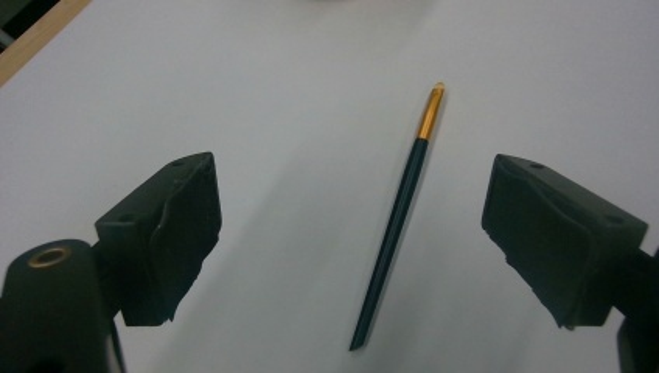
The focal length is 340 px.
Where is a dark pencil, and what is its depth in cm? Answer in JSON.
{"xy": [397, 216], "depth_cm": 16.9}
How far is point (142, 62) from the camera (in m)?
0.274
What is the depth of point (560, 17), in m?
0.205
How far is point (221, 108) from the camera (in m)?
0.232
